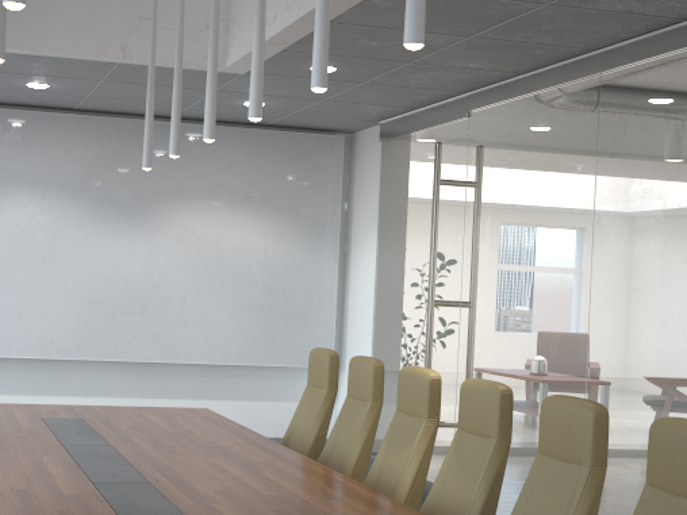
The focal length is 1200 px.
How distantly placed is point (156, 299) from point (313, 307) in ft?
5.54

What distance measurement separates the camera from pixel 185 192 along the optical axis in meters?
12.2

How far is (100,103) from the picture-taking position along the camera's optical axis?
11.5m

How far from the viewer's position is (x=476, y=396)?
5.80 meters

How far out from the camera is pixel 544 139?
9.02 m

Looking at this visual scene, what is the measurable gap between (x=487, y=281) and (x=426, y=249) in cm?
126

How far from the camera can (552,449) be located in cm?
512

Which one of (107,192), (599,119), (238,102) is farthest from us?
(107,192)

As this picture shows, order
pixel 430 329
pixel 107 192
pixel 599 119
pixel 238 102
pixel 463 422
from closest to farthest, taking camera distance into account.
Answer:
pixel 463 422 < pixel 599 119 < pixel 430 329 < pixel 238 102 < pixel 107 192

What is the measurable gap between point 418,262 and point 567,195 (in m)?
2.61

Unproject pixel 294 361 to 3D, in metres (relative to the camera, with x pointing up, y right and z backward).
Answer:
(-1.10, -0.52, -12.61)

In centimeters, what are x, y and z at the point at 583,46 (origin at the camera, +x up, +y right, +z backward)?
(140, 158, -823)

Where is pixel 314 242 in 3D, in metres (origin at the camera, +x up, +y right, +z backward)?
(0.16, -0.31, -12.71)

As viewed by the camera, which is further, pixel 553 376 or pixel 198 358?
pixel 198 358

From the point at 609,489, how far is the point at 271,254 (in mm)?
5427

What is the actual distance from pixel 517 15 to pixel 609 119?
123 cm

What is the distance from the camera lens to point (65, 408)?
8073 millimetres

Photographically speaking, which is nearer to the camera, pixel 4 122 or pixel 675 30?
pixel 675 30

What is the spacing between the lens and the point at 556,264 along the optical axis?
345 inches

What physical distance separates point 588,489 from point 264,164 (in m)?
8.10

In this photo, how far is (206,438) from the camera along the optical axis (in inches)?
274

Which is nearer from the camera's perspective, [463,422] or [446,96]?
[463,422]

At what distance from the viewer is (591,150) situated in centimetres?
840
